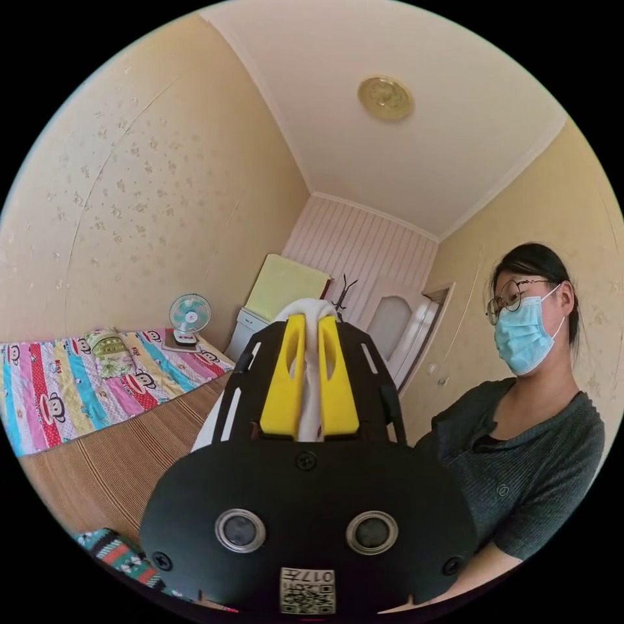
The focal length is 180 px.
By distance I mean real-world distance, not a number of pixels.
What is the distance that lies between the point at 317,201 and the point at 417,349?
10.360 ft

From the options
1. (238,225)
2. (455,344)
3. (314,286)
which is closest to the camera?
(455,344)

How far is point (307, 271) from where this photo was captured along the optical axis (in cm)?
271.2

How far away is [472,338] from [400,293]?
5.924 feet

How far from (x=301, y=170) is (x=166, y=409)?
3345 mm

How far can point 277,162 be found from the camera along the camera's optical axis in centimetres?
183.4

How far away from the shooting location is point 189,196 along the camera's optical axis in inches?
44.48

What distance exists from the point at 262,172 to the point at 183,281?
5.065ft

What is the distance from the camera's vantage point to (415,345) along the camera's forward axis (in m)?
2.749

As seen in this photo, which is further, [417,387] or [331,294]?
[331,294]

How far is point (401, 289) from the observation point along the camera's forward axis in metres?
2.794

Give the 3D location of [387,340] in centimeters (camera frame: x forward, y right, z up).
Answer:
(286.5, 118.6, -36.6)

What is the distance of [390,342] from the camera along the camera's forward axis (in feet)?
9.376

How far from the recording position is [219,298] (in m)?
2.177

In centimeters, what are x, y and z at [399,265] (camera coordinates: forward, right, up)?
(278.7, 139.1, 88.1)

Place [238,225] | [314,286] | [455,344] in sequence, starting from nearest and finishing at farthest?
[455,344] < [238,225] < [314,286]

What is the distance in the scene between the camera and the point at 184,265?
4.809ft

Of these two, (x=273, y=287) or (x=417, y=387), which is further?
(x=273, y=287)

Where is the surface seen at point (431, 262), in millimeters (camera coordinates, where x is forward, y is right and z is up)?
(2688, 1980, 963)

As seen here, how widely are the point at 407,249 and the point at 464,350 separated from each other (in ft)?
7.139

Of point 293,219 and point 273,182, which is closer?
point 273,182

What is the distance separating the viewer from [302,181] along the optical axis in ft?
8.325

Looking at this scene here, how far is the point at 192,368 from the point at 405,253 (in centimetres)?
329.1
